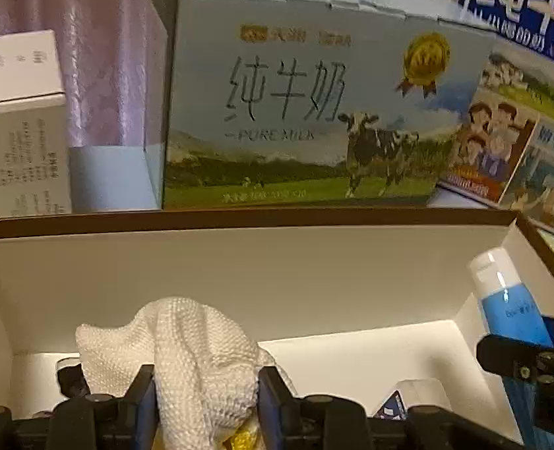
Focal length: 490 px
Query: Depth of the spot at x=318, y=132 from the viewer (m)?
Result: 0.385 m
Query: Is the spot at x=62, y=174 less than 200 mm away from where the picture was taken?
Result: no
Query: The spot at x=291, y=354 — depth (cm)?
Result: 33.1 cm
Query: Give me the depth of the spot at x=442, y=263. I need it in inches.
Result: 12.9 in
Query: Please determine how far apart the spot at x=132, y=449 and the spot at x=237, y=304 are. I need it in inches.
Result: 8.1 in
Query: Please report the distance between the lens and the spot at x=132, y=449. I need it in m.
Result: 0.092 m
